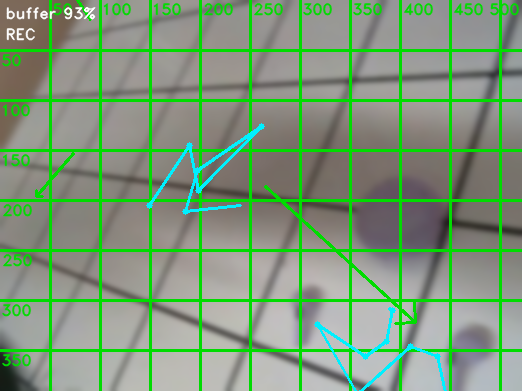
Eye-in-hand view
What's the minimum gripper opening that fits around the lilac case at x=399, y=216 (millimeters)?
Approximately 48 millimetres.
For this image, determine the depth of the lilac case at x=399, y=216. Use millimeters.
Approximately 279 millimetres.
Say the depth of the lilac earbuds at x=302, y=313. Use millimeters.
Approximately 302 millimetres.
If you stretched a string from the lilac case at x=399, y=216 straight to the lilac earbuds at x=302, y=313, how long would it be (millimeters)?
Approximately 79 millimetres.
